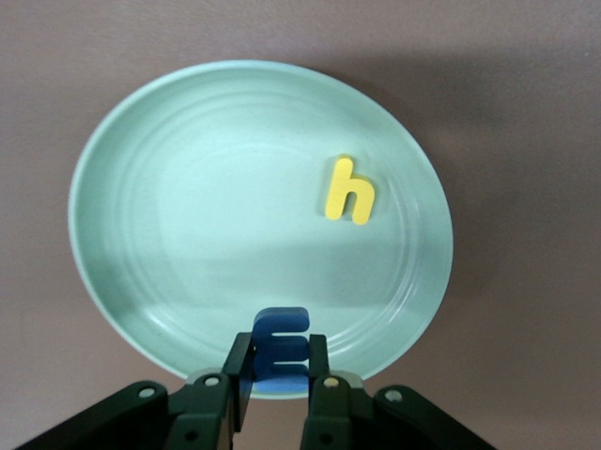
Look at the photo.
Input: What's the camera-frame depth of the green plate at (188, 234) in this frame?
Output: 21 centimetres
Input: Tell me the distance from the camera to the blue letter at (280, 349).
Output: 15 centimetres
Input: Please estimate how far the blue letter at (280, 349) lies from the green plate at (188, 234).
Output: 10 centimetres
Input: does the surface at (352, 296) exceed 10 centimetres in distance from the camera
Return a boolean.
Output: true
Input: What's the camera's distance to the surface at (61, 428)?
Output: 9 centimetres
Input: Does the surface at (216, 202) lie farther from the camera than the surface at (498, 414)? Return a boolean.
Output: false
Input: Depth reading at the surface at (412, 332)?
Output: 21 centimetres
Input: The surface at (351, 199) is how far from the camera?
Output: 19 centimetres
